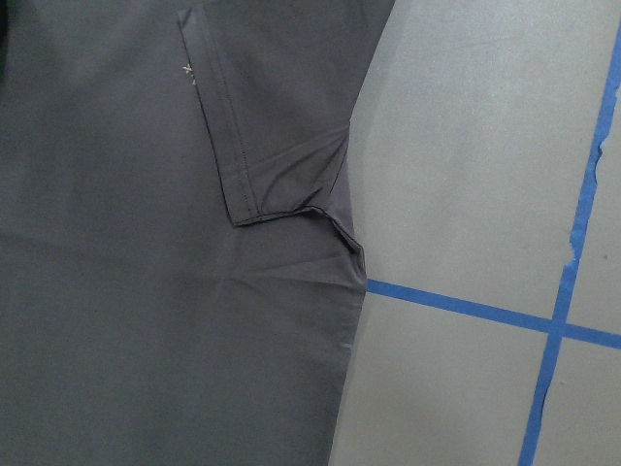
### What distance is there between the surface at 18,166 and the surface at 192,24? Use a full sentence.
The vector from the surface at 18,166 to the surface at 192,24 has a length of 180 mm.

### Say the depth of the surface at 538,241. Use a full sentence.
The surface at 538,241 sits 323 mm from the camera.

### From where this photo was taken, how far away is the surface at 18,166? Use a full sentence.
Looking through the camera, the surface at 18,166 is about 361 mm away.

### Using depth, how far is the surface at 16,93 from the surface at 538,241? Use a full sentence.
The vector from the surface at 16,93 to the surface at 538,241 has a length of 422 mm.

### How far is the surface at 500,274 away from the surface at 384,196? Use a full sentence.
The real-world distance between the surface at 500,274 and the surface at 384,196 is approximately 100 mm.

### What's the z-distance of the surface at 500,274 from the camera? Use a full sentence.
The image puts the surface at 500,274 at a depth of 325 mm.

